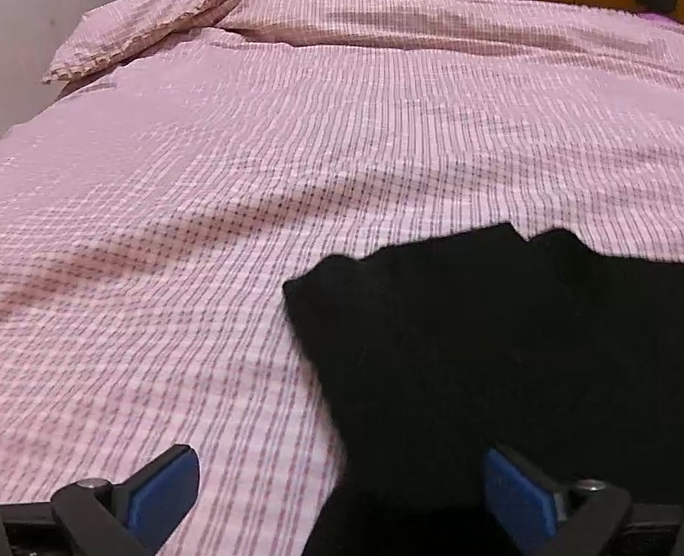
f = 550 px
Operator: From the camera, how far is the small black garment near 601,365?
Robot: approx. 24.0 cm
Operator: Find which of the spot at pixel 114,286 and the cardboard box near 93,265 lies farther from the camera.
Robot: can't see any cardboard box
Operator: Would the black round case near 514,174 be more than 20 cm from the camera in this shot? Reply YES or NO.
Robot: not in this picture
